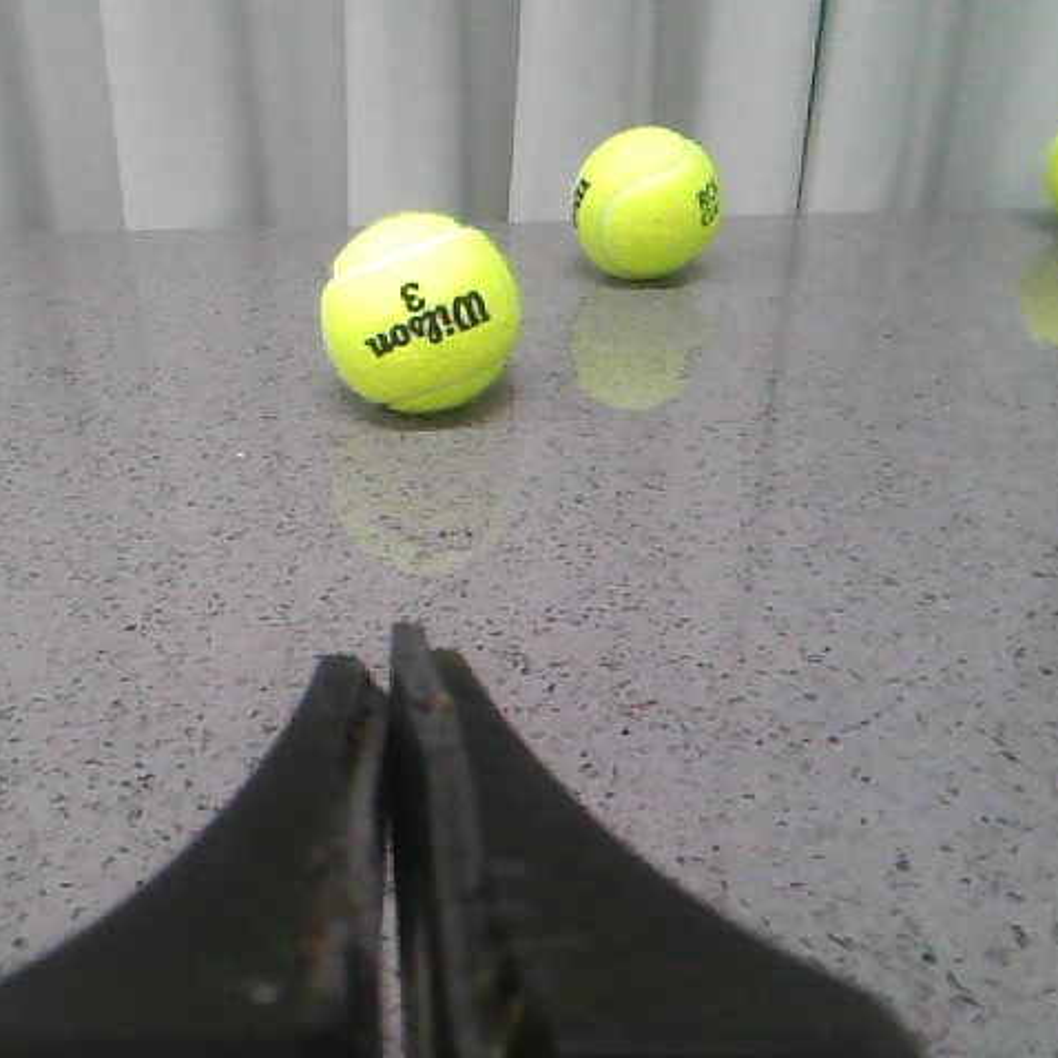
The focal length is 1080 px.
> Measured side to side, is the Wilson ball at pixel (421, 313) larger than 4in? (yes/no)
no
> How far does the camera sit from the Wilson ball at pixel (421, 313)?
~14.1in
